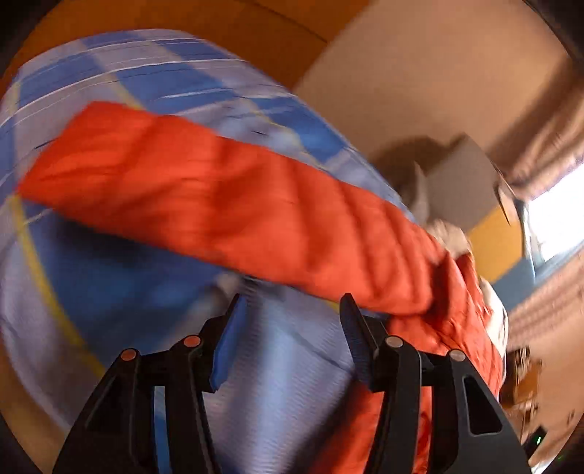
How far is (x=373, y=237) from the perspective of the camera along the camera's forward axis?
21.1cm

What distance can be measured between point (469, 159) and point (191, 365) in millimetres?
1175

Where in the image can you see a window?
(555, 222)

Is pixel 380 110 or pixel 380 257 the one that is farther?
pixel 380 110

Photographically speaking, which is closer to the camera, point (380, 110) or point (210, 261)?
point (210, 261)

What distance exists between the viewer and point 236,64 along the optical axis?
1.127ft

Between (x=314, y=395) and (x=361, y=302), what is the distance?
8.1 centimetres

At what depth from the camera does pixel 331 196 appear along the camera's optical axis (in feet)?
0.682

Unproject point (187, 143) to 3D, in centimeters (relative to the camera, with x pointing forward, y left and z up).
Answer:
(14.7, 8.0, 7.7)

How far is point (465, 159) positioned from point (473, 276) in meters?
0.744

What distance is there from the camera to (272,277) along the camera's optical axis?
0.137 meters

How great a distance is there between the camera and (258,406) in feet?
0.322

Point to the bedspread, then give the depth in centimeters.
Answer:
(110,292), 9.1 centimeters

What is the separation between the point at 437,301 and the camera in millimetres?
221

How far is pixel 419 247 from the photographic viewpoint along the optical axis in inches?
9.86

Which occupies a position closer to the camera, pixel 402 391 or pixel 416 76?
pixel 402 391

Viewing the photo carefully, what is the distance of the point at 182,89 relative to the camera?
21.4cm

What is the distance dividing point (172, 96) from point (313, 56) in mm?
1278

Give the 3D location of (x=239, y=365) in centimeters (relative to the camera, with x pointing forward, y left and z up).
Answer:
(11.0, 2.9, -6.8)
